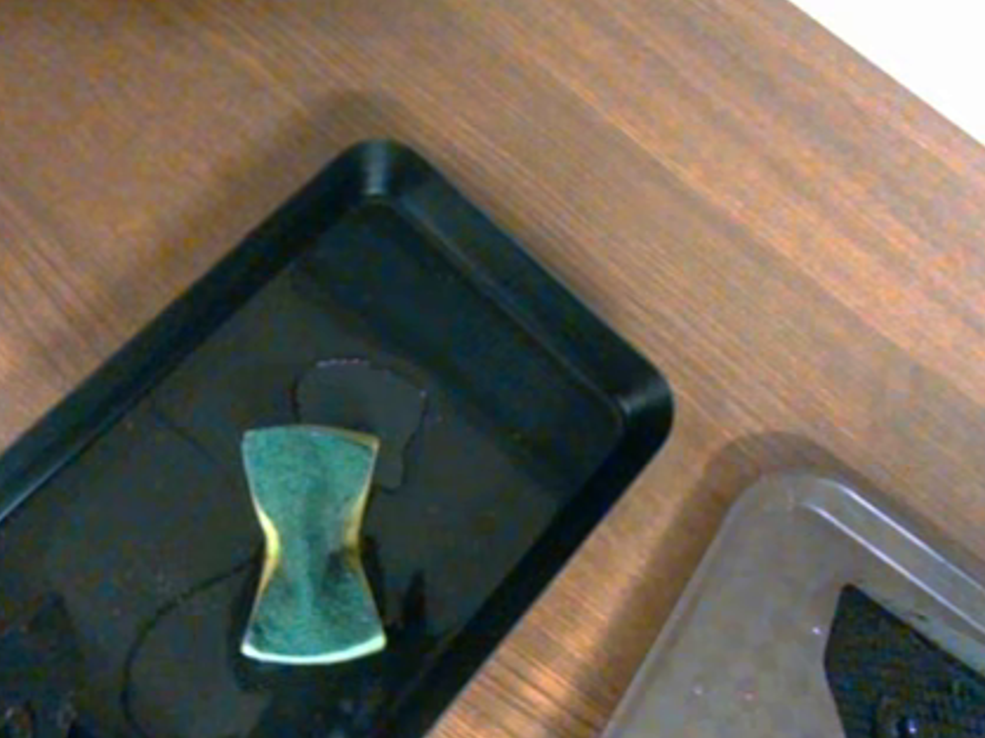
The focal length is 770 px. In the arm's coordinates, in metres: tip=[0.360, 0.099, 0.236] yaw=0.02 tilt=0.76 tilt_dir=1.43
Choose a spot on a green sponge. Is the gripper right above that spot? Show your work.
Green sponge: pixel (312, 623)
Going straight down, the gripper lands at: (371, 602)
Gap right in the image ~ -0.022 m
Gap up in the image ~ -0.008 m
Image right, in the arm's axes = (cos(yaw), sin(yaw)) = (cos(0.02), sin(0.02)) = (1.000, 0.020)
Image up, in the arm's axes = (-sin(yaw), cos(yaw)) = (-0.020, 1.000)
Move = gap right * image right + gap up * image up = -0.022 * (1.000, 0.020) + (-0.008) * (-0.020, 1.000) = (-0.022, -0.008) m
Goal = tip + move = (0.360, 0.099) + (-0.022, -0.008) = (0.338, 0.091) m
Length of the move = sqrt((-0.022)**2 + (-0.008)**2) = 0.023 m
Lined up (within 0.02 m)? 0.023 >= 0.02, so no
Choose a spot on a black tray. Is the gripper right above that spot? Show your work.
Black tray: pixel (375, 281)
Going straight down, the gripper lands at: (371, 602)
Gap right in the image ~ -0.002 m
Gap up in the image ~ 0.145 m
Image right, in the arm's axes = (cos(yaw), sin(yaw)) = (cos(0.02), sin(0.02)) = (1.000, 0.020)
Image up, in the arm's axes = (-sin(yaw), cos(yaw)) = (-0.020, 1.000)
Move = gap right * image right + gap up * image up = -0.002 * (1.000, 0.020) + 0.145 * (-0.020, 1.000) = (-0.005, 0.145) m
Goal = tip + move = (0.360, 0.099) + (-0.005, 0.145) = (0.355, 0.244) m
Length of the move = sqrt((-0.005)**2 + 0.145**2) = 0.145 m
Lined up (within 0.02 m)? 0.145 >= 0.02, so no
